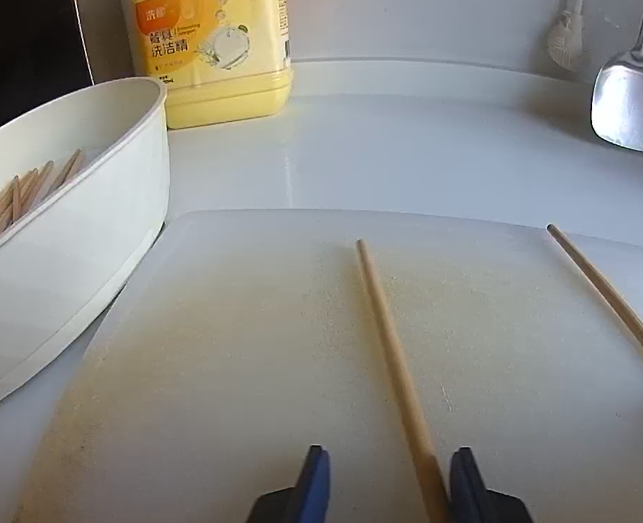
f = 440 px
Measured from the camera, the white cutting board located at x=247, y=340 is 167 millimetres away.
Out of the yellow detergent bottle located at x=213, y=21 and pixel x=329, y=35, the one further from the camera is pixel x=329, y=35.
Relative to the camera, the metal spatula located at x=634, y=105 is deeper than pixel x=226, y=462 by 171 millimetres.
